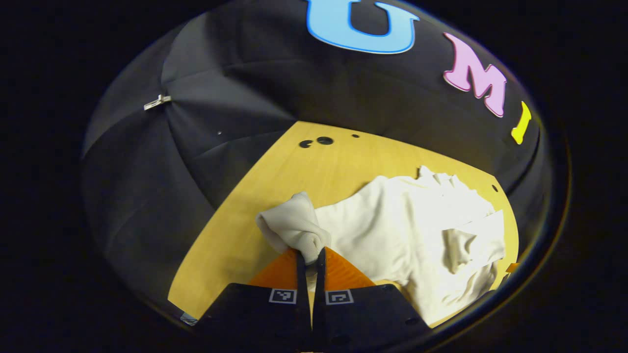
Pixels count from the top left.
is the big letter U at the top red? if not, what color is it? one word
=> Blue
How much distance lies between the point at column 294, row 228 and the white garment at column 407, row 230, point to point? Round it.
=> Around 20 cm.
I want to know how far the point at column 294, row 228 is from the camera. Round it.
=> Around 13 cm.
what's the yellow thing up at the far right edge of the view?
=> a letter I
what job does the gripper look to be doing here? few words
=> handling or folding a piece of cloth
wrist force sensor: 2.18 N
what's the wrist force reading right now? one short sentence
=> The wrist force sensor reads 2.18 N.
